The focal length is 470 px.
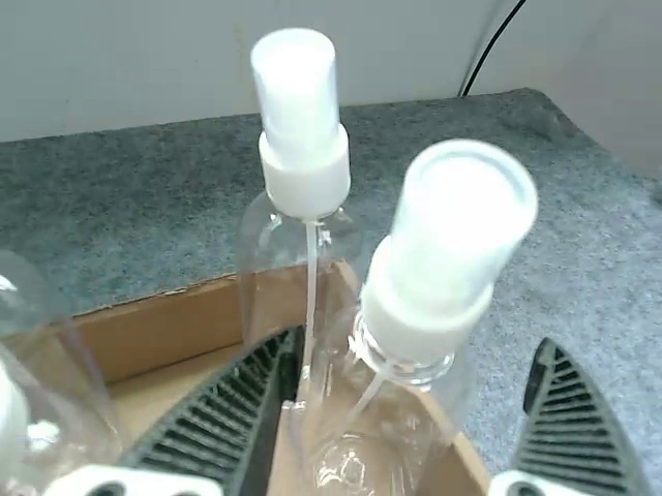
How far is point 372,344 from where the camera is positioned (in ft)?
0.317

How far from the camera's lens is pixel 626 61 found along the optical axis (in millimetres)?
472

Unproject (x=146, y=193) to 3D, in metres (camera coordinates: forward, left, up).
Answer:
(0.276, 0.116, 0.032)

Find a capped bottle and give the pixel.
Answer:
(414, 412)

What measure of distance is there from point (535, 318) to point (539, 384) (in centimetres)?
15.6

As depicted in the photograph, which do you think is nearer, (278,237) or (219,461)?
(219,461)

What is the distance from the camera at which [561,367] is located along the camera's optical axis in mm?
103

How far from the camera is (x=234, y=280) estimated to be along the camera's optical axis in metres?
0.187

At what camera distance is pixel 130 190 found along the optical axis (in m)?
0.276

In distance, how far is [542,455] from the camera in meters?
0.082

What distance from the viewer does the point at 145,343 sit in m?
0.185

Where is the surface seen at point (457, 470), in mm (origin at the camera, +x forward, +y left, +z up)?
(150, -37, -71)

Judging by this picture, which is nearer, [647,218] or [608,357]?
[608,357]

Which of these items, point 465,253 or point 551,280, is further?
point 551,280

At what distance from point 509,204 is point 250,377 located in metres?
0.068

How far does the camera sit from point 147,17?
28.1 cm

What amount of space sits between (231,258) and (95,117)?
0.151m

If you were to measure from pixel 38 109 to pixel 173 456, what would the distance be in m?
0.291
